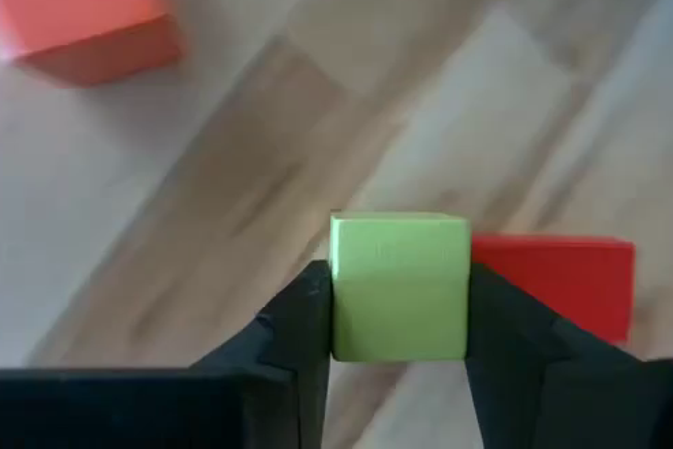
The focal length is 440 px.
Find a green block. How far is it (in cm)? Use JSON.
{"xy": [399, 258], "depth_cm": 8.9}
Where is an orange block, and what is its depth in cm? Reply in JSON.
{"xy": [83, 25], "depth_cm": 8.1}
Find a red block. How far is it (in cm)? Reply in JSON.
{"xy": [572, 270], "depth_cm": 12.2}
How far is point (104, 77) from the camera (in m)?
0.105
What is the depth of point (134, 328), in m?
0.115
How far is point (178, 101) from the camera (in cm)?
11.3
